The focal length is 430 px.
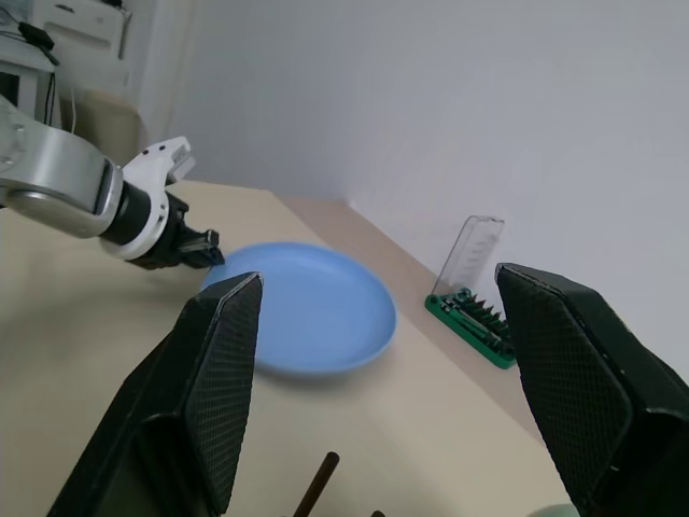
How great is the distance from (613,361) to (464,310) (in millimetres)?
605

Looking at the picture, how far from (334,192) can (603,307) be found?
88.2cm

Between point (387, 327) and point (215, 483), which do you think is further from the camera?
point (387, 327)

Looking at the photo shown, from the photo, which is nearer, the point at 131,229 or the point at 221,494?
the point at 221,494

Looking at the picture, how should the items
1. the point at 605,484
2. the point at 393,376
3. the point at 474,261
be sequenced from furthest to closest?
the point at 474,261
the point at 393,376
the point at 605,484

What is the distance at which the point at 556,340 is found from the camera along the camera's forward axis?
0.246ft

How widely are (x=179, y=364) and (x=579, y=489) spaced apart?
0.07 m

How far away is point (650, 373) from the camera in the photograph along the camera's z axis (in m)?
0.06

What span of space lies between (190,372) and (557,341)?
0.203 ft

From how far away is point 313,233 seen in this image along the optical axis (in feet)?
2.37

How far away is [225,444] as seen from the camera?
0.240ft

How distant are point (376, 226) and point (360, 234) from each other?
74mm

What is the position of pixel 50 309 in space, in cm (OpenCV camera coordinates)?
(-24.6, 4.5, 36.0)

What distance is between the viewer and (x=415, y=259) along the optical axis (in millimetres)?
795

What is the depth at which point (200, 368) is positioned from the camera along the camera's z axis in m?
0.06

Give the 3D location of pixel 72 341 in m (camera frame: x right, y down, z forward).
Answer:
(-0.215, 0.068, 0.341)

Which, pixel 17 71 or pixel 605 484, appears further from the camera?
pixel 17 71

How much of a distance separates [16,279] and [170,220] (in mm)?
152

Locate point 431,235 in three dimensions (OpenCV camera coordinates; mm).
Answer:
(167, -40, 771)

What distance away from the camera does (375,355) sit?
1.367 feet

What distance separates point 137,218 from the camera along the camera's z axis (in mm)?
332

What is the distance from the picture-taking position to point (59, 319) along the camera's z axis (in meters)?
0.35

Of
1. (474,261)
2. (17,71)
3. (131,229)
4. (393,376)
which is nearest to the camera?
(131,229)
